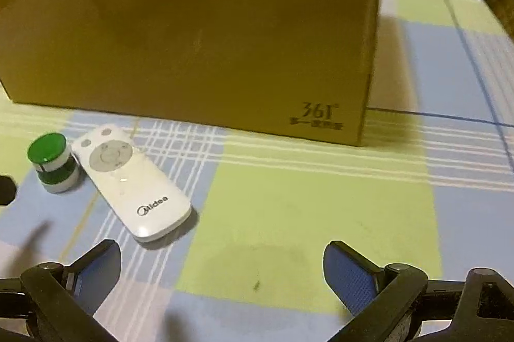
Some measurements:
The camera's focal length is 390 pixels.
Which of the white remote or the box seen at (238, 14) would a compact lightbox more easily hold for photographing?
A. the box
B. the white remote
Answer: B
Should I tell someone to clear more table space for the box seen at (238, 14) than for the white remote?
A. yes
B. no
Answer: A
